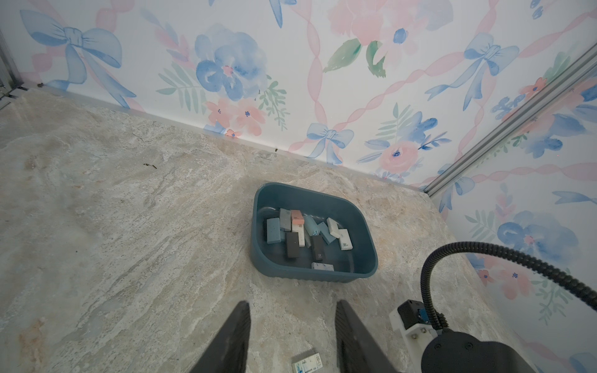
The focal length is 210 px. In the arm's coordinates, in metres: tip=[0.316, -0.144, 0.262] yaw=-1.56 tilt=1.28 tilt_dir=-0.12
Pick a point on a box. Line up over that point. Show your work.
Box: pixel (310, 275)
Where the gripper would land: below the image
Offset right in the image ≈ 0.114 m
Offset up in the image ≈ 0.116 m
Image right, in the arm's axes = (cos(yaw), sin(yaw)) = (cos(-1.56), sin(-1.56)) = (0.011, -1.000)
Image up, in the arm's axes = (-sin(yaw), cos(yaw)) = (1.000, 0.011)
Move = offset right × image right + offset up × image up = 0.114 × (0.011, -1.000) + 0.116 × (1.000, 0.011) = (0.117, -0.113) m
New position = tip + move = (0.316, -0.144) + (0.117, -0.113) = (0.433, -0.257) m
Length of the move = √(0.117² + (-0.113)²) = 0.163 m
Lined up before the move (within 0.02 m)? 0.163 ≥ 0.02, so no
